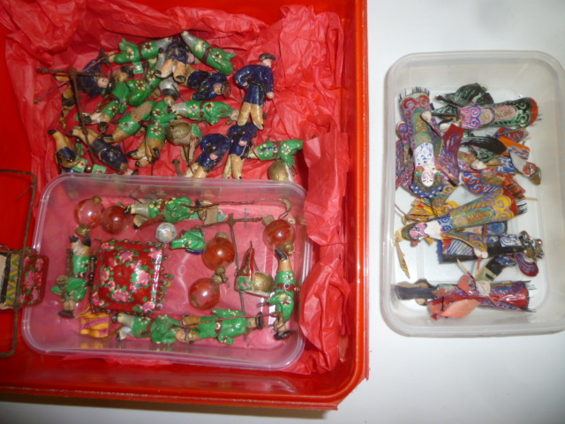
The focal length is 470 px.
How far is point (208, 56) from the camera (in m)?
0.341
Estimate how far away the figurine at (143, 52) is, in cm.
35.5
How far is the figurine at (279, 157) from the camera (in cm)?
33.9
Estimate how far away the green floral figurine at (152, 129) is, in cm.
34.7
